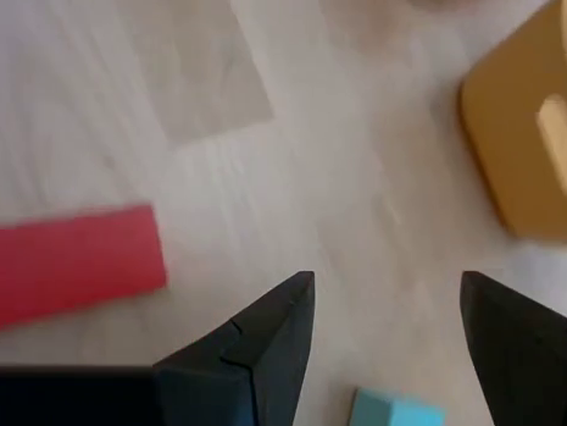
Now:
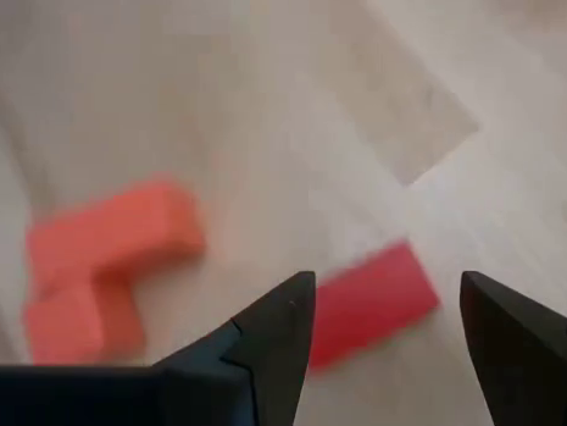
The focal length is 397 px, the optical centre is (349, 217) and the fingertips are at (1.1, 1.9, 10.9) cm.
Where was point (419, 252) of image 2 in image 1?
[160, 222]
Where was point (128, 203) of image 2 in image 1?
out of view
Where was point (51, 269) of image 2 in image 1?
out of view
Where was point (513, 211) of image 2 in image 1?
[274, 209]
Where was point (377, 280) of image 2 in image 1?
[104, 240]
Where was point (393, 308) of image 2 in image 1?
[112, 276]
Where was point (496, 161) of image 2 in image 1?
[275, 157]
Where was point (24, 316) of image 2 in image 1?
out of view
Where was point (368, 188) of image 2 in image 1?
[128, 133]
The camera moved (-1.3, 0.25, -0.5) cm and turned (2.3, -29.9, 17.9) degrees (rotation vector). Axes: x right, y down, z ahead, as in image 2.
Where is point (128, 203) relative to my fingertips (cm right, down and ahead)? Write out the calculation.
Match in image 1: out of view, so can't triangulate
Estimated depth ≈ 16.0 cm
Right of the camera = (x − centre x) × depth ÷ focal length = (128 − 349) × 16.0 ÷ 397 = -8.9 cm
Down from the camera = (y − centre y) × depth ÷ focal length = (203 − 217) × 16.0 ÷ 397 = -0.6 cm
Offset = (right, down, depth) − fingertips = (-8.9, -0.6, 16.0) − (1.1, 1.9, 10.9) = (-10.0, -2.5, 5.1) cm
Between the fingers? no
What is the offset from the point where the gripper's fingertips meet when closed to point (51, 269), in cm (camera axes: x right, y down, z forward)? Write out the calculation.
Match in image 1: out of view, so can't triangulate
Estimated depth ≈ 15.6 cm
Right of the camera ≈ -11.9 cm
Down from the camera ≈ 2.0 cm
Offset = (right, down, depth) − fingertips = (-11.9, 2.0, 15.6) − (1.1, 1.9, 10.9) = (-13.0, 0.1, 4.7) cm
Between the fingers? no
